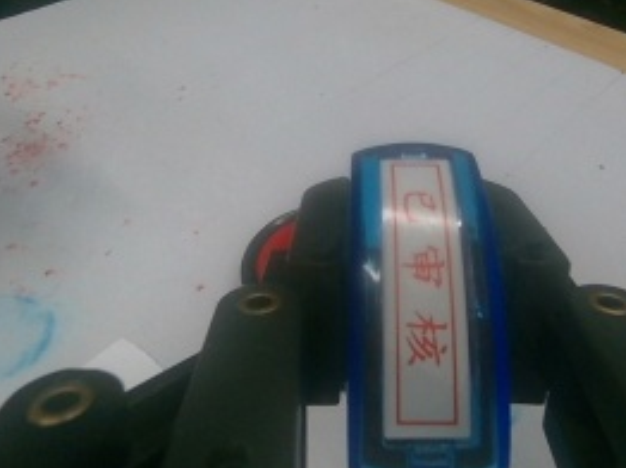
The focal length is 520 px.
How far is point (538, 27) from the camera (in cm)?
44.7
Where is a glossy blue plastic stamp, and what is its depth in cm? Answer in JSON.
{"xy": [428, 352], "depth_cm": 7.5}
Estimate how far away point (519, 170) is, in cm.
29.0
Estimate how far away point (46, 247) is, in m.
0.248
